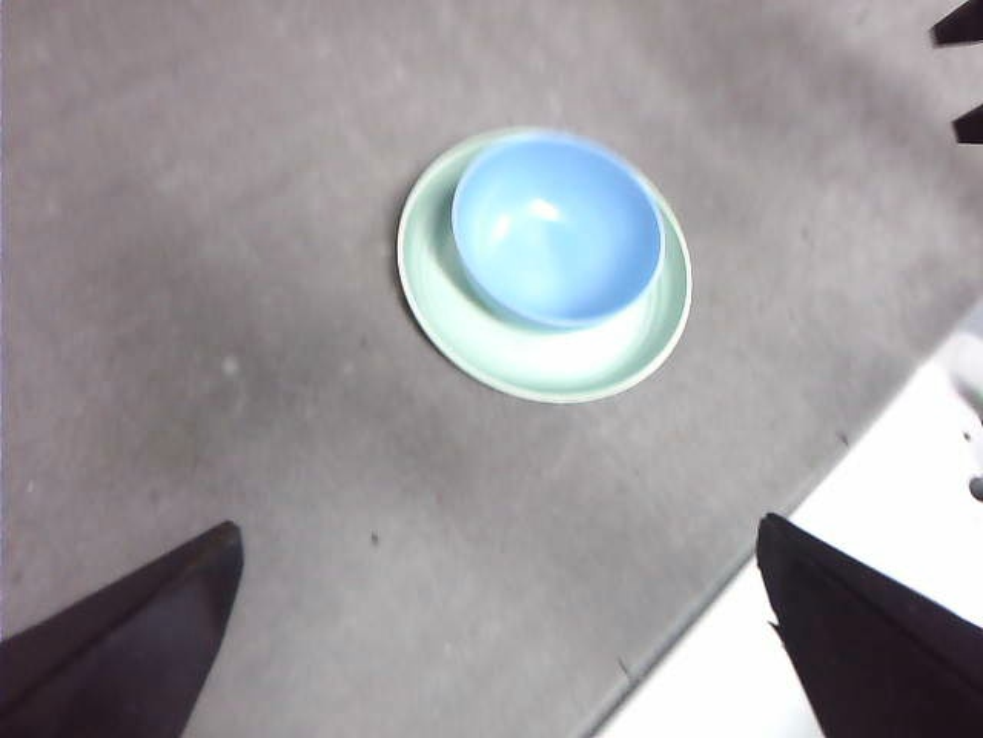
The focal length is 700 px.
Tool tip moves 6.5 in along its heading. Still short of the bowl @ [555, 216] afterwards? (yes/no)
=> Yes.
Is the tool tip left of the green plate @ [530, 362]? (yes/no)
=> Yes.
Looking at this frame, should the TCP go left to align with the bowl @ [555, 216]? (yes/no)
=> No.
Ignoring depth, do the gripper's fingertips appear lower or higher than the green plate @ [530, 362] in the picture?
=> In the picture, the gripper's fingertips appear lower than the green plate @ [530, 362].
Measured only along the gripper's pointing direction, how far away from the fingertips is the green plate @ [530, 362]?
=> I'd say 0.320 m.
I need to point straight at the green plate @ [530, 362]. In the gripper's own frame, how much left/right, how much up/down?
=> Shift 0.017 m right and 0.083 m down.
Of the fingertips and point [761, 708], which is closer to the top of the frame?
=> The fingertips are closer to the top edge than point [761, 708].
